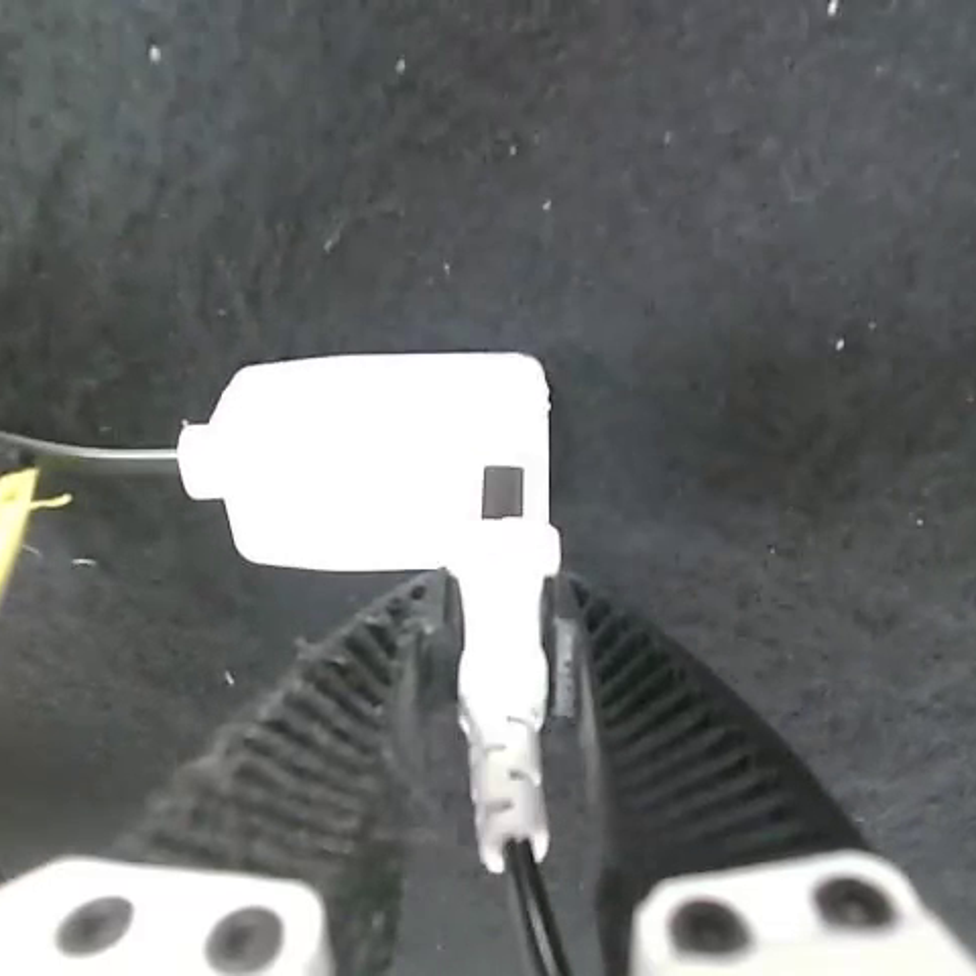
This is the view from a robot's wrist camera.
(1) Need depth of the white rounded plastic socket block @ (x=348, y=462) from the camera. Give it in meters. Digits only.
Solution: 0.139
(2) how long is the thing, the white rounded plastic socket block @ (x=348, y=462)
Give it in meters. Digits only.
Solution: 0.056
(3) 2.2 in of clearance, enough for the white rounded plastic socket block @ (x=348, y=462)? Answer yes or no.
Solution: yes
